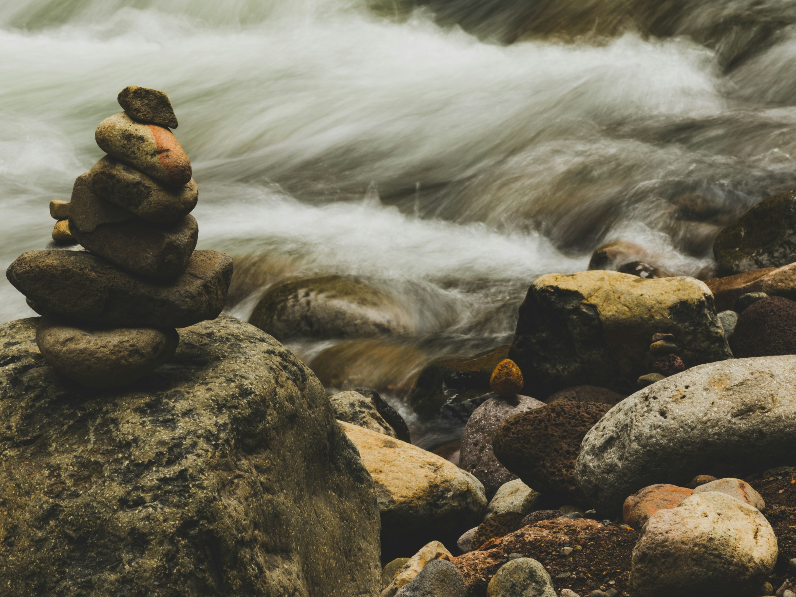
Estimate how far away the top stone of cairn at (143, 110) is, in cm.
284.4
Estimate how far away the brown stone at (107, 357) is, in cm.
283.8
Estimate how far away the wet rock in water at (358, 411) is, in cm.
434.8
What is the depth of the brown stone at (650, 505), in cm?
327.5
